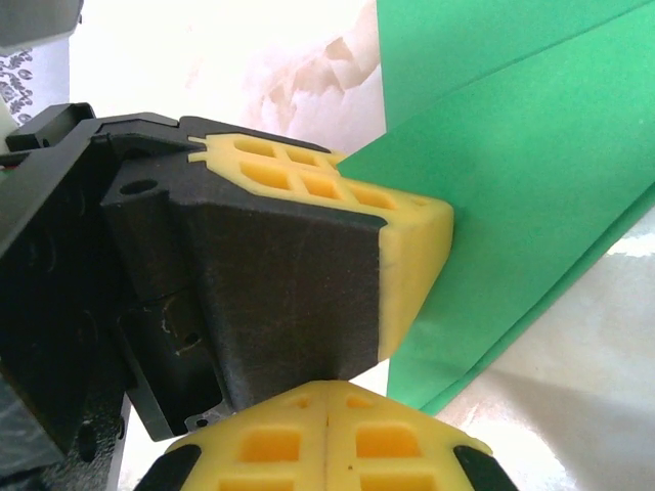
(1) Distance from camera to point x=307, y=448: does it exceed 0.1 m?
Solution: no
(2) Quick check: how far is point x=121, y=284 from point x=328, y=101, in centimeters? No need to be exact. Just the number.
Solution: 10
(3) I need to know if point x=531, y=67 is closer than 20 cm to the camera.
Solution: yes
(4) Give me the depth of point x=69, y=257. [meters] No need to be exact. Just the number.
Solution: 0.06
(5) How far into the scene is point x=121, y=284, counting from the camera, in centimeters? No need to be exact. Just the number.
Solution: 8
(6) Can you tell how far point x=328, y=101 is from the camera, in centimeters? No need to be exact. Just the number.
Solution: 14
